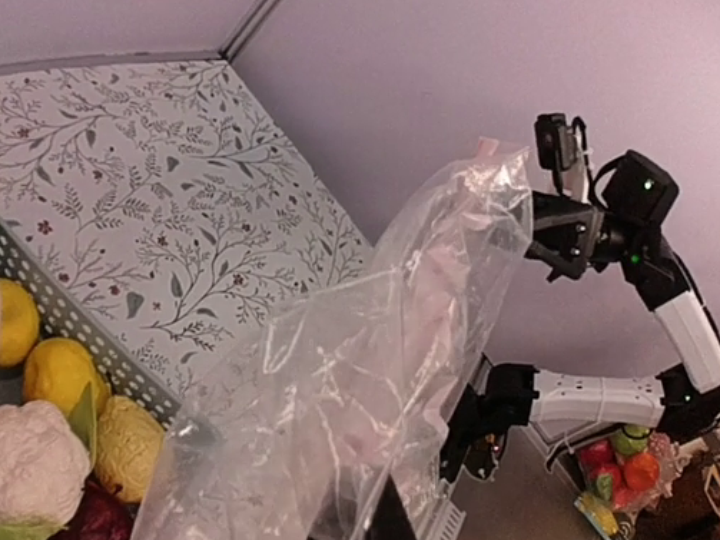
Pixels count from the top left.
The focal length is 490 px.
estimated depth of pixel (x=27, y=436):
260 millimetres
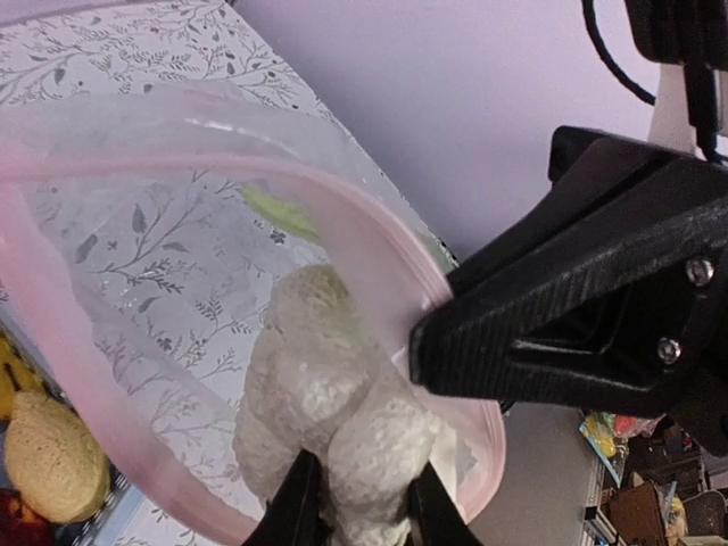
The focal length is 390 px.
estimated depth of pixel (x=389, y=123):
628 millimetres
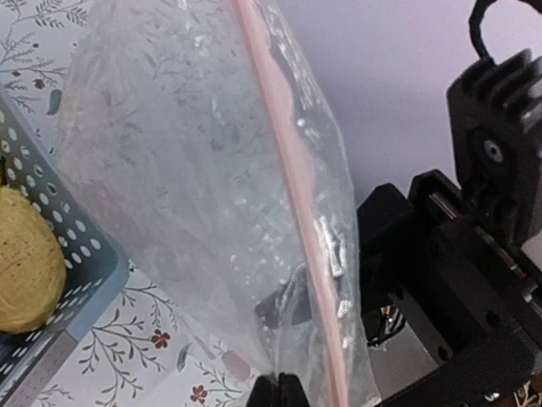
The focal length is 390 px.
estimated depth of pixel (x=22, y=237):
189 millimetres
